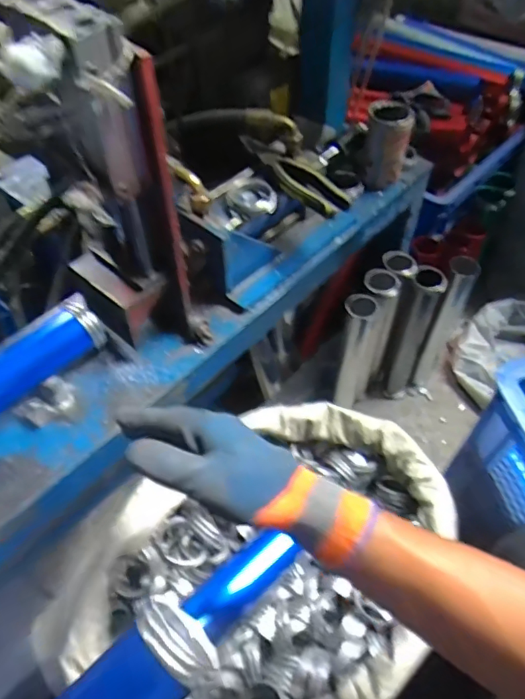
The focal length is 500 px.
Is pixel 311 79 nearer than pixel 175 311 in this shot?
No

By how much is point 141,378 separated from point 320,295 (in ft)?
1.819

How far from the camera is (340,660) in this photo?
506 millimetres

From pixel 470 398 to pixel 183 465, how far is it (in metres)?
0.899

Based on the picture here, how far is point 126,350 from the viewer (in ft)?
1.972

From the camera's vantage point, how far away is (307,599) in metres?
0.567

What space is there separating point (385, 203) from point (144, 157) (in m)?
0.457

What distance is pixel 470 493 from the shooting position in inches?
27.59

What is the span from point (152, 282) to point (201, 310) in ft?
0.392

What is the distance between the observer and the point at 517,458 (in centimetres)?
59.5

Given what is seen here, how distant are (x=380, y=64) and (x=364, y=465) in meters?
0.848

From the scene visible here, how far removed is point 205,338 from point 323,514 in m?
0.312

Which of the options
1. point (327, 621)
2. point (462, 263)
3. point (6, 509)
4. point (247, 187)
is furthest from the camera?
point (462, 263)

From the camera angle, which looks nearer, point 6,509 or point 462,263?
point 6,509

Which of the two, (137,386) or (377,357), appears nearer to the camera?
(137,386)

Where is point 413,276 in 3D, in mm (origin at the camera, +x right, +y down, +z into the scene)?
(262, -126, 872)

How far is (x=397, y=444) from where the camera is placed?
2.015ft

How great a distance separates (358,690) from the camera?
468 mm

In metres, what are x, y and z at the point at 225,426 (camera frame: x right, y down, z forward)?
(-0.027, 0.057, 0.369)

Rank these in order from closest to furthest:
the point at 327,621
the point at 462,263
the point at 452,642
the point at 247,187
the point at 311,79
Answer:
the point at 452,642, the point at 327,621, the point at 247,187, the point at 311,79, the point at 462,263

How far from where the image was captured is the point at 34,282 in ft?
3.296

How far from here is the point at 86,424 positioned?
1.771 ft

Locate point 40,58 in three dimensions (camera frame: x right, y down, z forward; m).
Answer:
(-0.145, -0.191, 0.329)
